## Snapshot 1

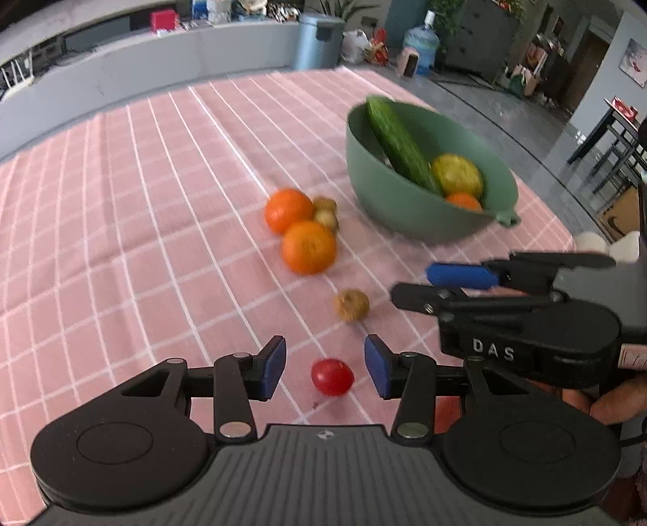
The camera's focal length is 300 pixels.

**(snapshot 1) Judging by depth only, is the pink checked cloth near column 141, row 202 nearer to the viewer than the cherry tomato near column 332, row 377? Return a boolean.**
False

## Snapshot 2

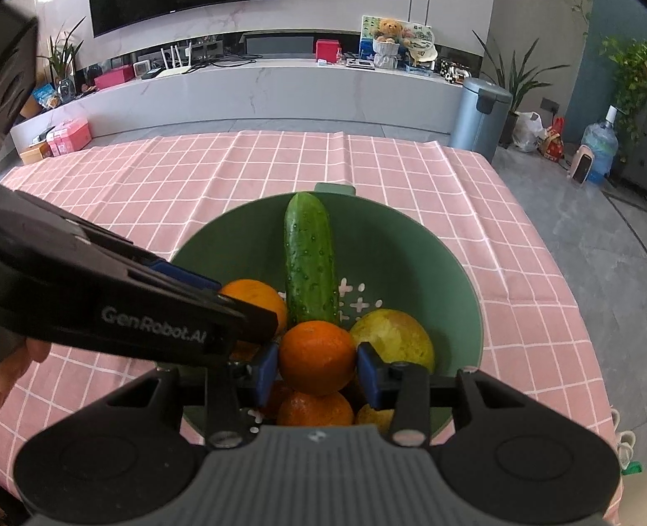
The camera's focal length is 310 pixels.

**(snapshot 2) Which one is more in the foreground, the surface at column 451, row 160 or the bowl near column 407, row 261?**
The bowl near column 407, row 261.

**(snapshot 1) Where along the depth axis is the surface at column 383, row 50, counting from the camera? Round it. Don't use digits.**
One hundred seventy-nine centimetres.

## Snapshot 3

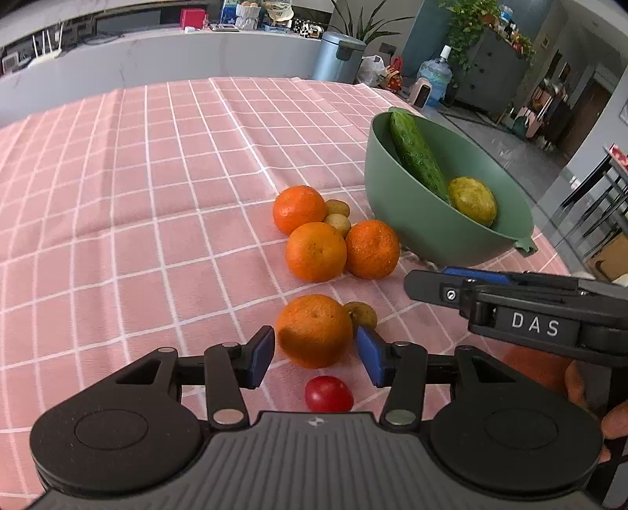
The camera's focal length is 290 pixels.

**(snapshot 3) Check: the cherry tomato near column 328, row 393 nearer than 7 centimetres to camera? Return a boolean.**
False

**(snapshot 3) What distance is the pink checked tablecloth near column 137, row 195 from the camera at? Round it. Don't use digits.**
Twenty-three centimetres.

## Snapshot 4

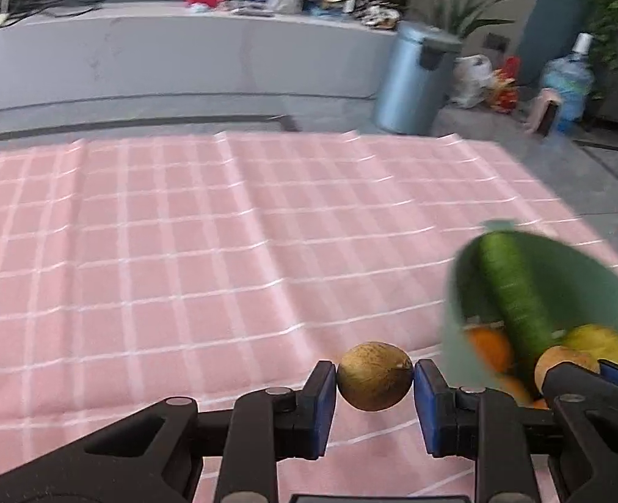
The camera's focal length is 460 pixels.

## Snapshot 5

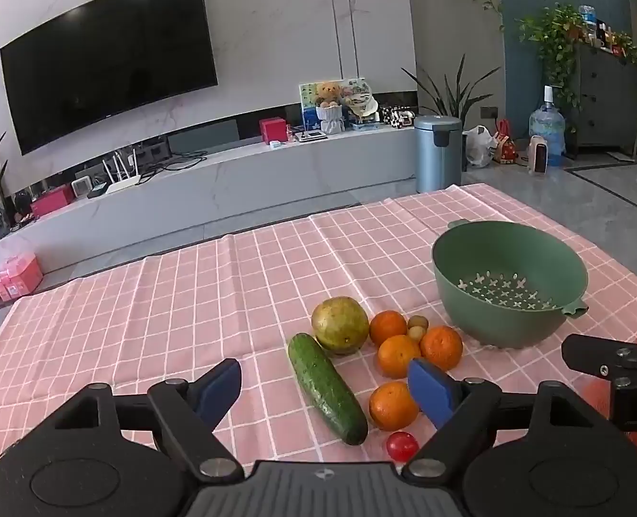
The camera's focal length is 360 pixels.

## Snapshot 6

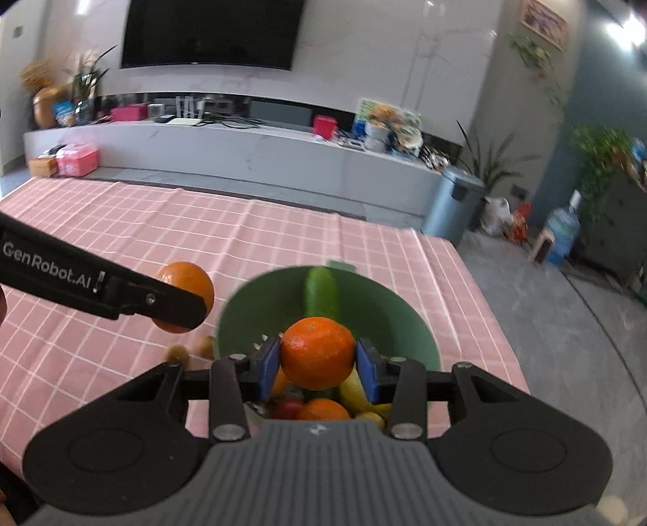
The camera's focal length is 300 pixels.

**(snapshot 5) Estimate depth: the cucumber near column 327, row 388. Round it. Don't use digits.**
Thirty-two centimetres.

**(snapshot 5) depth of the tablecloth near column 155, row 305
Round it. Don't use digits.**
Fifty-two centimetres.

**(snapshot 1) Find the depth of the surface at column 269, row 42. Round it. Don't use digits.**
One hundred thirty-four centimetres.

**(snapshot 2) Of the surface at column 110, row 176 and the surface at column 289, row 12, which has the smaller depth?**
The surface at column 110, row 176.

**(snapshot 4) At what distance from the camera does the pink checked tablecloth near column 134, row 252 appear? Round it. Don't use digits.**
Thirty-six centimetres.

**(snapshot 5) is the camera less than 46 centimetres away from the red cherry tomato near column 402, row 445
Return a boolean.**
True

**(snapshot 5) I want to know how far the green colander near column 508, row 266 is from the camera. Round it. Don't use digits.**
Forty-six centimetres.

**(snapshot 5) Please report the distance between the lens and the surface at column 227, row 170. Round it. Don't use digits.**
One hundred seventy-three centimetres.

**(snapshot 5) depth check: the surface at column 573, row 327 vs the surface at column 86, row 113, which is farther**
The surface at column 86, row 113.

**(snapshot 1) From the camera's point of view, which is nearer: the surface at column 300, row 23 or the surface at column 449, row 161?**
The surface at column 449, row 161.

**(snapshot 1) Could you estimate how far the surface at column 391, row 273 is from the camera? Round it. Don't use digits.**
Twenty-seven centimetres.

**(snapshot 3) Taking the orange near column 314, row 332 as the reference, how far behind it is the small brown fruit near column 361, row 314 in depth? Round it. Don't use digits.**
Five centimetres.

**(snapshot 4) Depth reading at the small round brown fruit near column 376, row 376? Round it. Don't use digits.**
Fourteen centimetres.

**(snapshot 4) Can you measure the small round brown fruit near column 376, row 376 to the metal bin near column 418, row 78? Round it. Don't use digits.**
One hundred fifty-three centimetres.

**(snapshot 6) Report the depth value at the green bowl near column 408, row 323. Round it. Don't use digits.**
Thirty centimetres.

